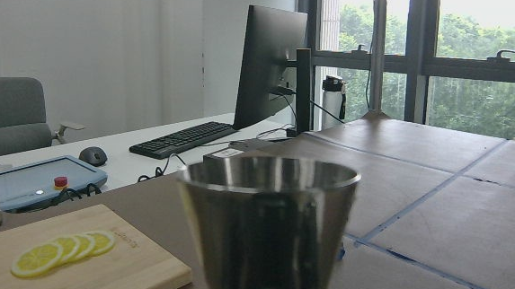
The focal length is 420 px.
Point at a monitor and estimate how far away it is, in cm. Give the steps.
Pixel: (274, 31)
Edge pixels: (265, 119), (279, 10)
Size in the image = sqrt((279 - 265)^2 + (119 - 10)^2) = 110 px
Actual size: about 31.3 cm
Depth = focal length * actual size / size in the image = 420 * 31.3 / 110 = 119.5 cm
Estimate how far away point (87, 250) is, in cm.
51.3
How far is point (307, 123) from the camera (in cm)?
125.4
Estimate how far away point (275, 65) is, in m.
1.212
